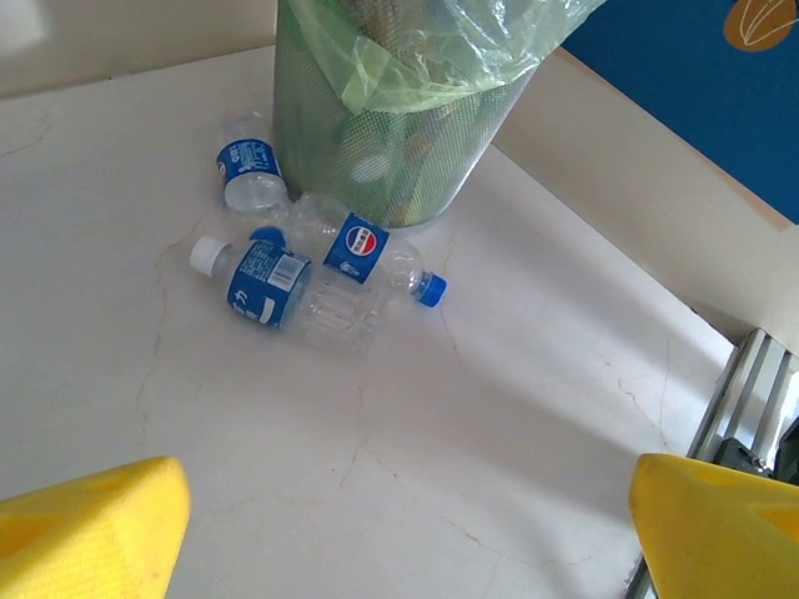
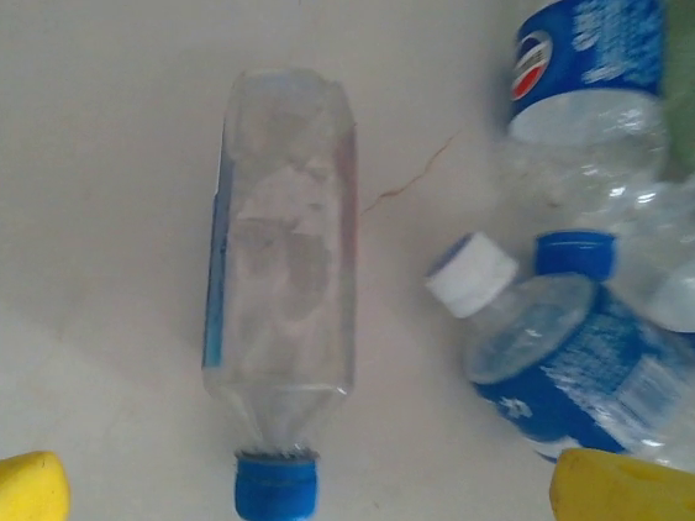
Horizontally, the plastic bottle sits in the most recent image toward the right.
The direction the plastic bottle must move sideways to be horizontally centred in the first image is right.
